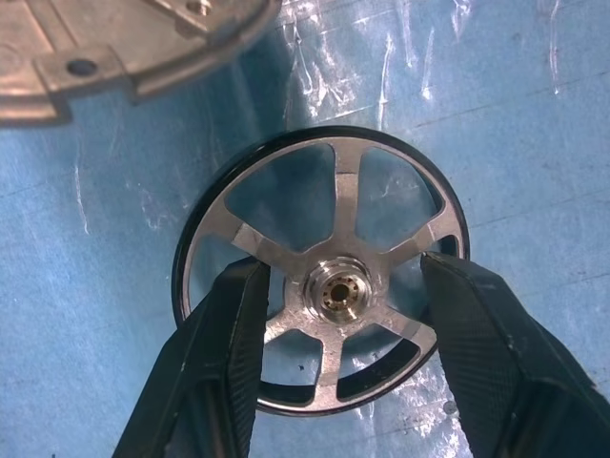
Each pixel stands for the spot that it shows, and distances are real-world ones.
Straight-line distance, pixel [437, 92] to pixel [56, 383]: 6.8 inches.
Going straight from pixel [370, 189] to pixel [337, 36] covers 1.9 inches.
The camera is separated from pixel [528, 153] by 4.7 inches.
